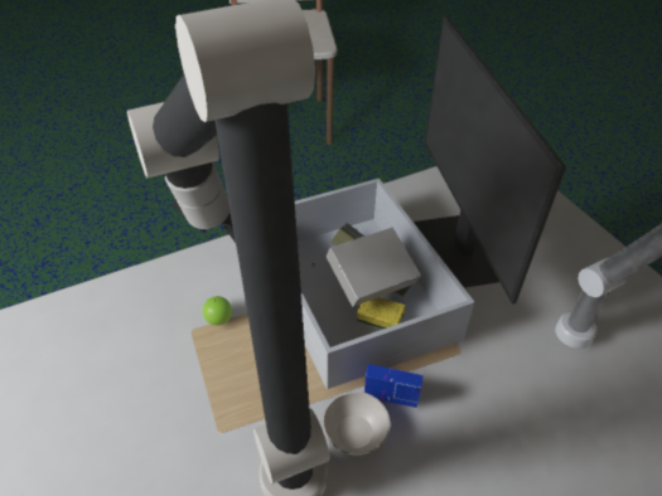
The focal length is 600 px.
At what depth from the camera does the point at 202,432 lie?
106.2cm

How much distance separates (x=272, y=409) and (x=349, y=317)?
46.5 centimetres

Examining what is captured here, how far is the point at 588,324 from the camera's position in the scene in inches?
45.96

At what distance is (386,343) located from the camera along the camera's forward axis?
3.604ft

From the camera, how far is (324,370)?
109.9cm

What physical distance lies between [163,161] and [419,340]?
2.049 feet

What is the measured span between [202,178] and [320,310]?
533 millimetres

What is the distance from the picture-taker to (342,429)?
1.07m

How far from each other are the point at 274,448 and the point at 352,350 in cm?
25.8

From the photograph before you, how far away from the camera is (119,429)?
106.3cm

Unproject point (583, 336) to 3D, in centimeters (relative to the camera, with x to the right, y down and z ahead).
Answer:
(49.2, 17.4, 118.0)

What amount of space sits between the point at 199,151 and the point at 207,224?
0.17 m

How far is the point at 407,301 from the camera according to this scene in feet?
4.19

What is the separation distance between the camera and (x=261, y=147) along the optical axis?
52.5 cm

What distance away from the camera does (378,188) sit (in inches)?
54.23

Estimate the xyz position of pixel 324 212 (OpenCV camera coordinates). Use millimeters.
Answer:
(-15, -83, 1373)

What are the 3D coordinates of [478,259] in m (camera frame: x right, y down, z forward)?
(0.332, 0.027, 1.357)
